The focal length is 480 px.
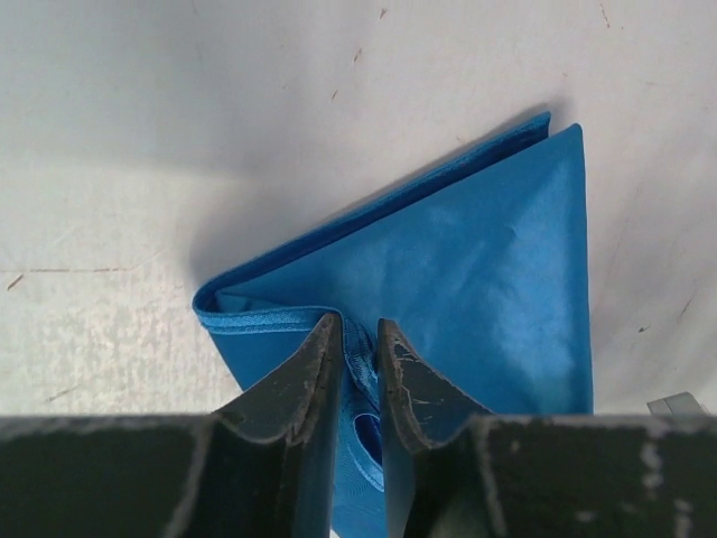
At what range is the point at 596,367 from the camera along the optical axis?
34.5 centimetres

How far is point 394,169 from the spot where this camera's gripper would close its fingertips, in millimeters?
70

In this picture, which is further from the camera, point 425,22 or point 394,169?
point 394,169

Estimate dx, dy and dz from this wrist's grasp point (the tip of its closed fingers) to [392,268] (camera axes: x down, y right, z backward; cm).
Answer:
(-1.9, 1.5, -6.0)

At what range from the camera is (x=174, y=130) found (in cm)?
14.6

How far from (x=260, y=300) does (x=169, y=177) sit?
5.7 cm

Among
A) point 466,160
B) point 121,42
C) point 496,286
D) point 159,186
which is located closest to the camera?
point 121,42

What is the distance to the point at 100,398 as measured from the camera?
180 millimetres

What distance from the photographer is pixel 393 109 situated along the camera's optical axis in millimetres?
175

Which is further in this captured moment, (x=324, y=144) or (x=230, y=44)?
(x=324, y=144)

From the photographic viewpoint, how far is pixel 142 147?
0.475 feet

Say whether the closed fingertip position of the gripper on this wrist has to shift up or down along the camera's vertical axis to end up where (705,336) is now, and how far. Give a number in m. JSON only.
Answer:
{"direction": "down", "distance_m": 0.040}

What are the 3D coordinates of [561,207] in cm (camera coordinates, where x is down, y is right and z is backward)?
(-2.9, 9.6, -22.6)

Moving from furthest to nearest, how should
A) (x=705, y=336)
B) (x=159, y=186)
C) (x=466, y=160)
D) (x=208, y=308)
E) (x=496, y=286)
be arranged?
(x=705, y=336) → (x=496, y=286) → (x=466, y=160) → (x=208, y=308) → (x=159, y=186)

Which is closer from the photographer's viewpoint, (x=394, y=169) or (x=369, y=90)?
(x=369, y=90)

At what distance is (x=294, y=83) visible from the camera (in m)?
0.15

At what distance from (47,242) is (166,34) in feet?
0.23

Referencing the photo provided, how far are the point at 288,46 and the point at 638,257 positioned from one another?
25.4 centimetres

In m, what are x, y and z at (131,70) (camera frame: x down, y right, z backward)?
(-0.055, -0.063, -0.134)

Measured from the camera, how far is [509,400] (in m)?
0.29

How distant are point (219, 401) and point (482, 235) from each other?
0.450 feet

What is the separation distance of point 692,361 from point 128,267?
46.5cm

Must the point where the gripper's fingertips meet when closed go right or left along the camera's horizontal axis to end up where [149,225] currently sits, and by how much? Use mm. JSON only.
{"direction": "left", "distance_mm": 68}

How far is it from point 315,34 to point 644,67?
0.16 meters

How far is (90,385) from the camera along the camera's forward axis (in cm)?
17.5

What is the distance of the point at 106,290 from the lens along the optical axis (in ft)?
0.53

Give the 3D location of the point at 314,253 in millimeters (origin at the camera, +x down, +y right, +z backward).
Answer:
(-6, -17, -186)
